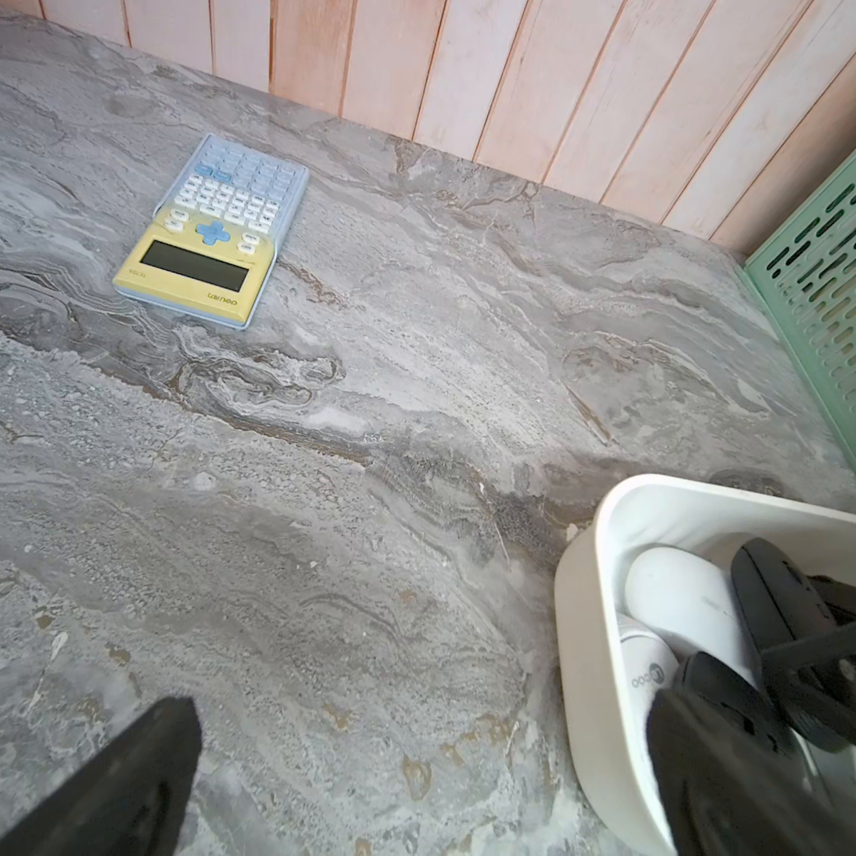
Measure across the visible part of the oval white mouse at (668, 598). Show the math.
Real size ~ 6.6 cm
Endpoints: (625, 583), (743, 626)
Size in pixels = sqrt((743 - 625)**2 + (626 - 583)**2) = 126 px
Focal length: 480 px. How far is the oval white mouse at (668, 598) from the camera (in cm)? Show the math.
Depth = focal length * real size / size in pixels = 480 * 6.6 / 126 = 25.1 cm
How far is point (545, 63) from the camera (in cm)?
42.3
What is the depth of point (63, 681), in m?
0.193
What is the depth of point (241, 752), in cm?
19.8
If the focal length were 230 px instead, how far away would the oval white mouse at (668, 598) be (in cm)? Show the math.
Depth = focal length * real size / size in pixels = 230 * 6.6 / 126 = 12.0 cm
